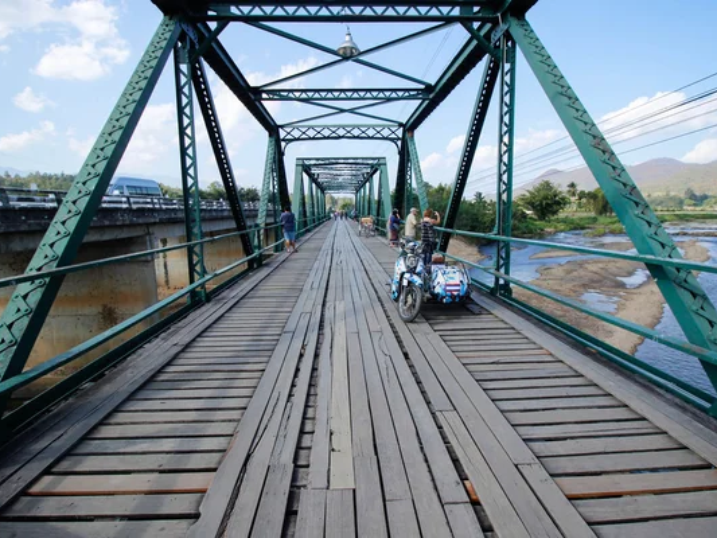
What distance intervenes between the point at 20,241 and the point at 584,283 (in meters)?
24.4

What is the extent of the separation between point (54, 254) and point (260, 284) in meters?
4.53

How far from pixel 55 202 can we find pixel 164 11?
387 inches

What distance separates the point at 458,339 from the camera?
4.12 m

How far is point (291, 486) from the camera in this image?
1915 millimetres

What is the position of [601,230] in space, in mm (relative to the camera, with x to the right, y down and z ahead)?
(32479, -5079, 48943)

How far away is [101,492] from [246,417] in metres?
0.88

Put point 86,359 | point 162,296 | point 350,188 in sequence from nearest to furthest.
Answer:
point 86,359
point 162,296
point 350,188

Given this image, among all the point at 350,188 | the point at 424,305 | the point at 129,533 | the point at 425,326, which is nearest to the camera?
the point at 129,533

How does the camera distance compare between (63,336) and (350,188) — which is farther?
(350,188)

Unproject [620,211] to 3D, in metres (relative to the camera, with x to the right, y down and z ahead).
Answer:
(2.39, -0.52, 3.35)

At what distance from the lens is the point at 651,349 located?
41.9ft

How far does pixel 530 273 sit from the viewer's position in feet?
78.4

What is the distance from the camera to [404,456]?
7.01ft

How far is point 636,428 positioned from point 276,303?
4.77 m

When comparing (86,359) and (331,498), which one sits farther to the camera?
(86,359)

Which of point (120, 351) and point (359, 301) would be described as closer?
point (120, 351)

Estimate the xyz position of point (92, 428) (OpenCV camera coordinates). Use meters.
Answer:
(-1.80, 1.08, 2.40)

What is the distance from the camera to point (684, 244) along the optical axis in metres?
30.2

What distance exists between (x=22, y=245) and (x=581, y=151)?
41.9ft

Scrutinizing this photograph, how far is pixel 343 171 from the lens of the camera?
36703 millimetres

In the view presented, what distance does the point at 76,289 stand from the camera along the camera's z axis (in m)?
13.9

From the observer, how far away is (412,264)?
5.06 metres
